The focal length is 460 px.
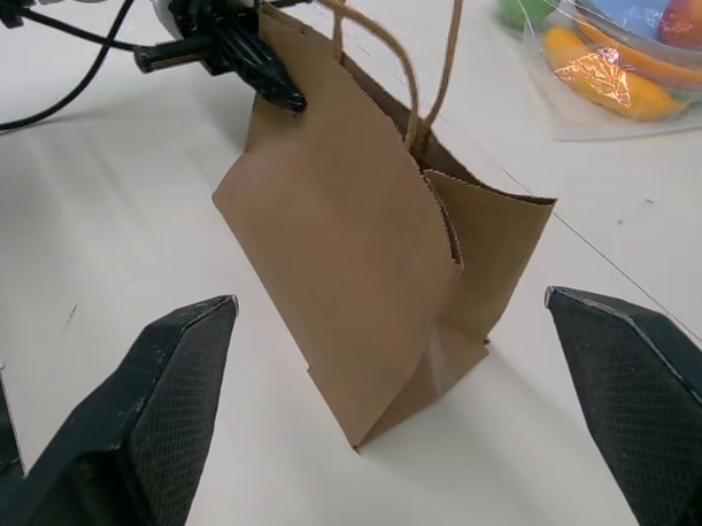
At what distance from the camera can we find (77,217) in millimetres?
321

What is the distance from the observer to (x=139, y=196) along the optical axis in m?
0.337

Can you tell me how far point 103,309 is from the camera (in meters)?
0.284

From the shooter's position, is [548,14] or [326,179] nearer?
[326,179]

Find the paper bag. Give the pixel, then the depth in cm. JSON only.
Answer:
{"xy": [357, 269], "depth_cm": 22.5}

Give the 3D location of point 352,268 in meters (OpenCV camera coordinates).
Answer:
(0.001, 0.003, 0.229)

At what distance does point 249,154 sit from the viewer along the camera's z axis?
0.312 metres

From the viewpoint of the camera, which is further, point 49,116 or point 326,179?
point 49,116

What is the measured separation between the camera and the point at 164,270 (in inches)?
11.96

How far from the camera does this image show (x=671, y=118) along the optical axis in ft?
1.468

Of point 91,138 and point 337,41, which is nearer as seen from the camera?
point 337,41

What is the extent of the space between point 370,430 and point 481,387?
7.2 cm

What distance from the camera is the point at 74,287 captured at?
0.290 meters

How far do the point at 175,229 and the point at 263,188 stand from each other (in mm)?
78

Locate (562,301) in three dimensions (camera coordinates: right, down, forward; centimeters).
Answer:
(4.5, 0.8, 9.6)

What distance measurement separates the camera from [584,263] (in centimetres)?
32.8

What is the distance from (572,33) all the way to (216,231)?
0.428 metres
